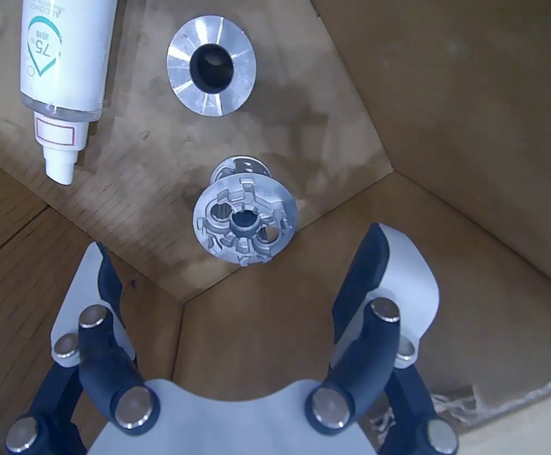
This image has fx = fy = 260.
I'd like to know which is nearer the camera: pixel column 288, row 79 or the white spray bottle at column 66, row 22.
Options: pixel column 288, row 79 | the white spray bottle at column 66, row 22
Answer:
the white spray bottle at column 66, row 22
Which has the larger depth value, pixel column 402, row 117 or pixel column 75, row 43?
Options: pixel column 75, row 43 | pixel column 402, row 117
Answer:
pixel column 402, row 117
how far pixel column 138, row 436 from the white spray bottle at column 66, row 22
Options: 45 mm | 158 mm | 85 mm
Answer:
158 mm
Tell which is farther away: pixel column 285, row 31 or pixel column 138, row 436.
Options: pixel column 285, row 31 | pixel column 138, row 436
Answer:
pixel column 285, row 31
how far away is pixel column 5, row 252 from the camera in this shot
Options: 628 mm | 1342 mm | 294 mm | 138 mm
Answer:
138 mm
